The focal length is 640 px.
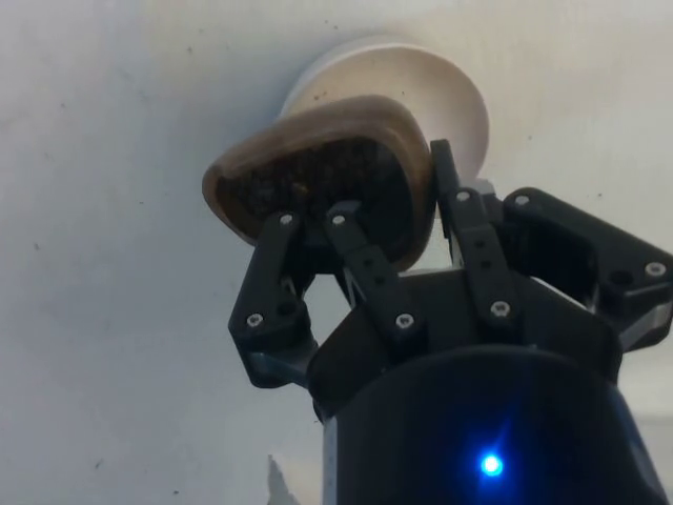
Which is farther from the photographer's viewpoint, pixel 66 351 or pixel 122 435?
pixel 122 435

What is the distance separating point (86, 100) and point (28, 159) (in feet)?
0.181

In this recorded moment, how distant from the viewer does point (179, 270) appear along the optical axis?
0.450 meters

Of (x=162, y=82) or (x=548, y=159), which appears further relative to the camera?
(x=548, y=159)

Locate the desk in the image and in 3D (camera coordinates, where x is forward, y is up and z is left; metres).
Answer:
(96, 264), at (0.438, 0.000, 0.165)

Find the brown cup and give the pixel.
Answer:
(317, 169)

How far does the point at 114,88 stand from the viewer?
0.360 m

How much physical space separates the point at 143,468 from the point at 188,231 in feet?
0.925

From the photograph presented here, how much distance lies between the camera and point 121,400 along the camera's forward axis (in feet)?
1.748

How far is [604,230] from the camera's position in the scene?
0.165 m

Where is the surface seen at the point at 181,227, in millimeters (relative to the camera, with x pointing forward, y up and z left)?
(426, 24, 105)

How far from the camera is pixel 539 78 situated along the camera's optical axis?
0.385 meters

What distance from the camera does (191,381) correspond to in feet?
1.731

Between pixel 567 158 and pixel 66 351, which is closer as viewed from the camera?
pixel 567 158

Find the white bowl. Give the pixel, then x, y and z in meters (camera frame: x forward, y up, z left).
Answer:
(442, 95), at (0.360, 0.095, -0.058)

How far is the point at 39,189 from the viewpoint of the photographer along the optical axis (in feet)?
1.301

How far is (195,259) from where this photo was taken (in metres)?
0.446

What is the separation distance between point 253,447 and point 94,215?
286 mm

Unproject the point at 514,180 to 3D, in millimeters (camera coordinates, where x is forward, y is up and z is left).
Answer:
(431, 56, -118)

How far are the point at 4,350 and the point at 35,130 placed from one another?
194 mm
